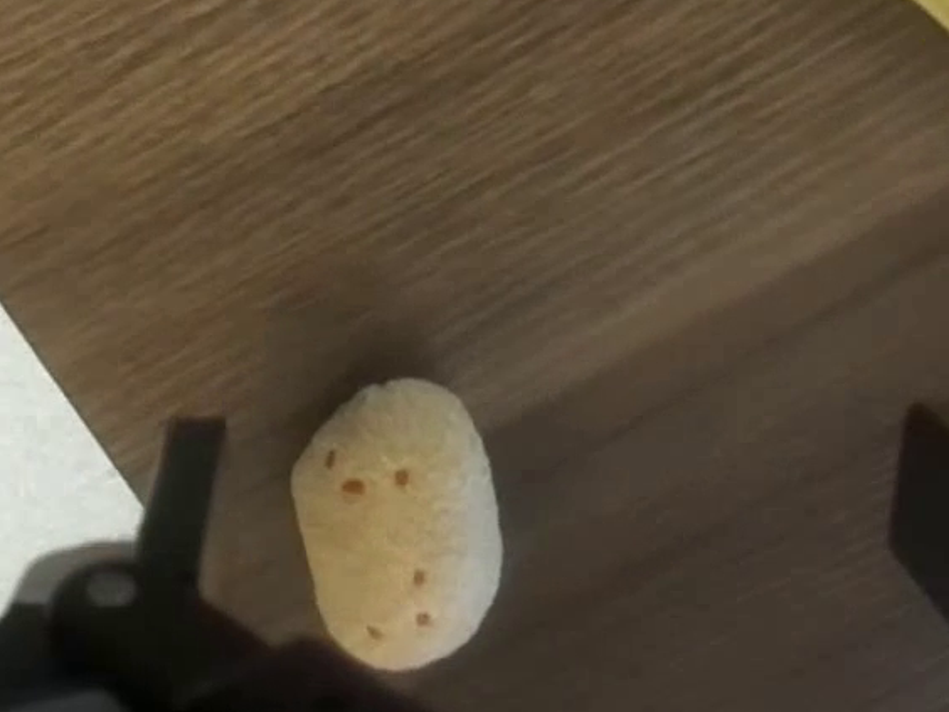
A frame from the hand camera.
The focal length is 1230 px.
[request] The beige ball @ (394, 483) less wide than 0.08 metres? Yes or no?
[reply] Yes
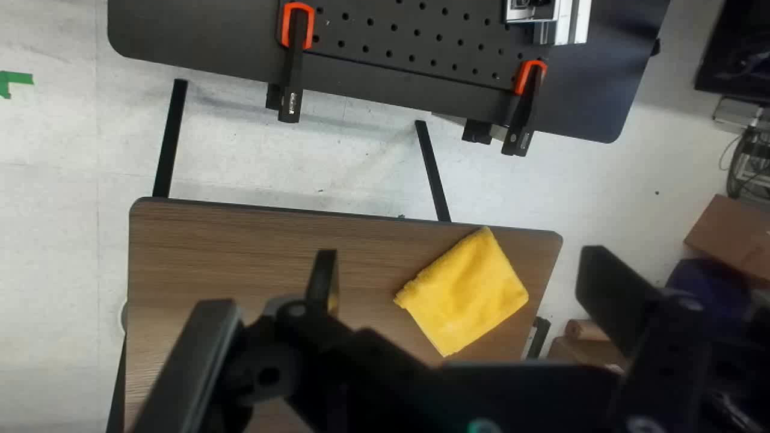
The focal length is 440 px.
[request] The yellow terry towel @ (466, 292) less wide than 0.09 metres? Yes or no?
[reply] No
